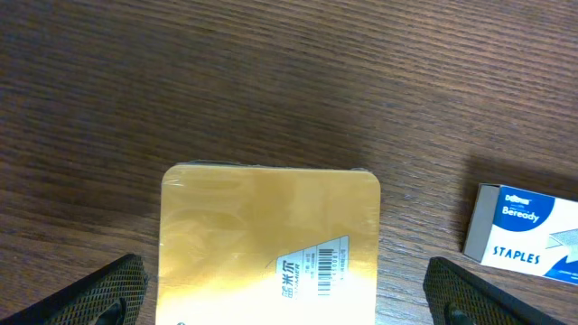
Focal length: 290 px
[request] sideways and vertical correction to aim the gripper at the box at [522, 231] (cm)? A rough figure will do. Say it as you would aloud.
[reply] right nine centimetres; up zero centimetres
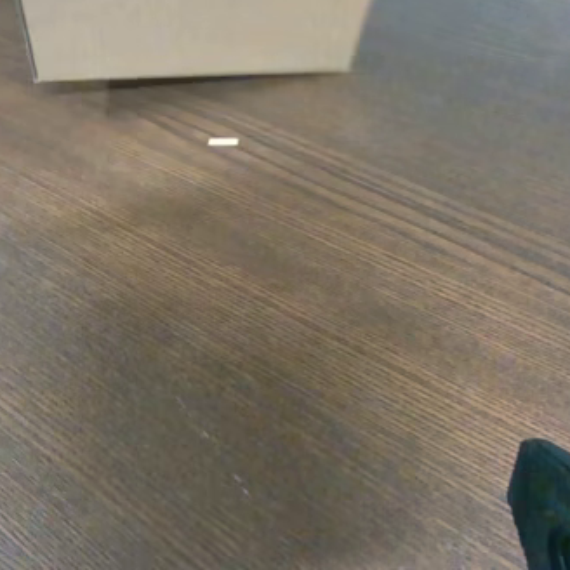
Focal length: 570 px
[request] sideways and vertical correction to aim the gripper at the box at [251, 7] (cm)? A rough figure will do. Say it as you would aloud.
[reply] right zero centimetres; up seven centimetres
